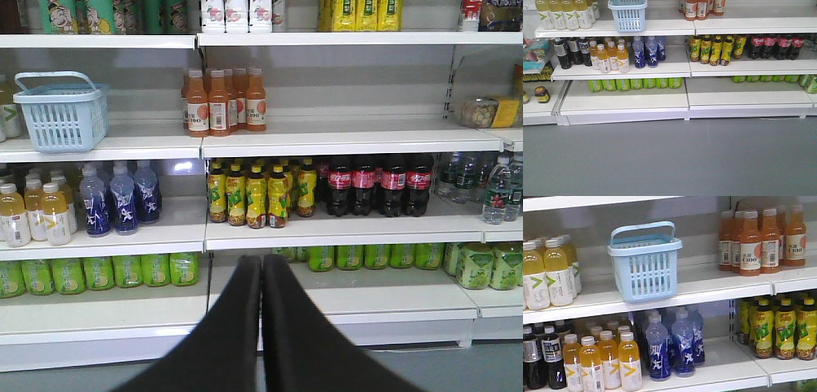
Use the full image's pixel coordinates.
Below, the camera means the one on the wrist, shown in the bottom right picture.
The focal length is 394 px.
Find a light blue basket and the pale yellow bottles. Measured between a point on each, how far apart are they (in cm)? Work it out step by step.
Light blue basket: at (646, 265), depth ≈ 106.4 cm
Pale yellow bottles: at (523, 274), depth ≈ 109.0 cm
Offset in the image plane ≈ 33.9 cm
Depth offset = 109.0 - 106.4 = 2.6 cm
Distance = √(offset in the image plane² + depth offset²) = √(33.9² + 2.6²) = 34.0 cm
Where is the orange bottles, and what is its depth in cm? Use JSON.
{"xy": [765, 238], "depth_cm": 113.5}
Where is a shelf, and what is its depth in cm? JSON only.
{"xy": [706, 285], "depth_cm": 119.2}
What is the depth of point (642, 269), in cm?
106.8
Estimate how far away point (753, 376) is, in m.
1.28
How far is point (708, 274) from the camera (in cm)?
133.2
